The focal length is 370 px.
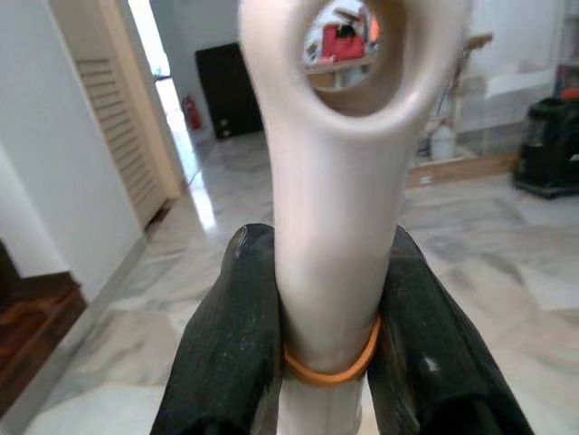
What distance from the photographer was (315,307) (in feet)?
0.208

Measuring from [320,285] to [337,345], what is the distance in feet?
0.048

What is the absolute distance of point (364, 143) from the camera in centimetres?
7.1

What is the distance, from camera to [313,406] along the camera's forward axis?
0.079 meters

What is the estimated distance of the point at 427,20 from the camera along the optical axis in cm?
7.0

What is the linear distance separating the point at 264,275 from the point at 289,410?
3.9 centimetres

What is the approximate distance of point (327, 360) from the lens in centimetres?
6.9

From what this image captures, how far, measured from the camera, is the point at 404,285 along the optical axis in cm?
6.9

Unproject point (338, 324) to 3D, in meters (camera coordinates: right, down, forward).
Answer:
(0.008, 0.019, 0.065)

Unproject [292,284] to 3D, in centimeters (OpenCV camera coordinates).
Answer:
(0.0, 1.2, 6.3)

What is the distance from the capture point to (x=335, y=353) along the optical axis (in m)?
0.068

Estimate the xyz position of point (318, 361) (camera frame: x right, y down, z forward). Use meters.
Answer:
(0.005, 0.027, 0.069)

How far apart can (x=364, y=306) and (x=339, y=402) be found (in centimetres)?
2.9

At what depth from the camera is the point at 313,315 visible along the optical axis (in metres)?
0.064

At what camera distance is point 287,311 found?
67mm
